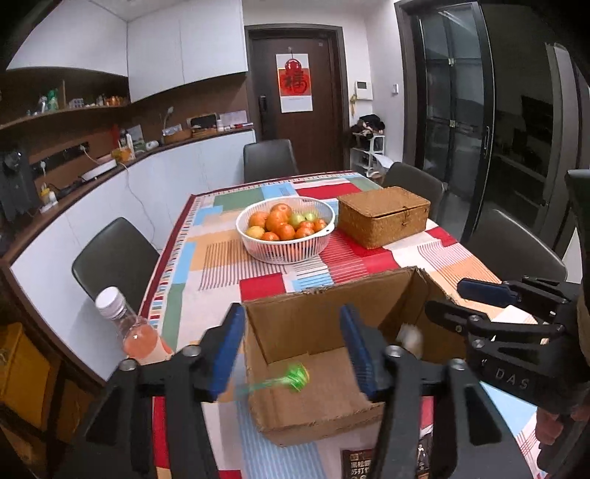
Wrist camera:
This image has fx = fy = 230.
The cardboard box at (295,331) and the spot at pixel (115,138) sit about eight feet from each other.
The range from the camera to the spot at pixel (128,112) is five feet.
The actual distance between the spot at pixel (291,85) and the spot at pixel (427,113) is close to four feet.
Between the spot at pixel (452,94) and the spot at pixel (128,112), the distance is nine feet.
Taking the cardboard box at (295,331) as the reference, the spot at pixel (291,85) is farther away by five feet.
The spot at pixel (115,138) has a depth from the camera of five feet.
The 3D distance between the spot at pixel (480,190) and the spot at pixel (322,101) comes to six feet.
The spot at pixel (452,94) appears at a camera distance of three feet.
